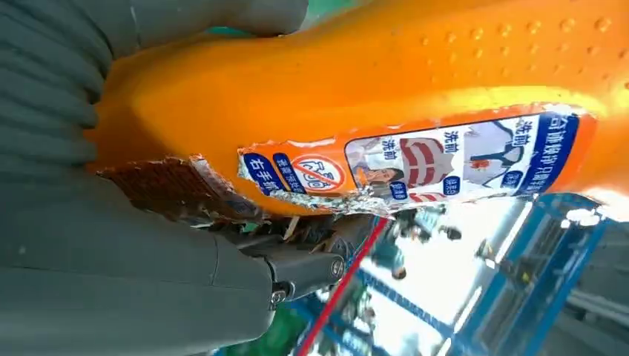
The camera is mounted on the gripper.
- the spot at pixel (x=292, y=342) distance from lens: 7.5 feet
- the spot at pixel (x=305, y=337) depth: 7.4 feet
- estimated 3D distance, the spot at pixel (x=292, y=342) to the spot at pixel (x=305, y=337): 0.4 feet
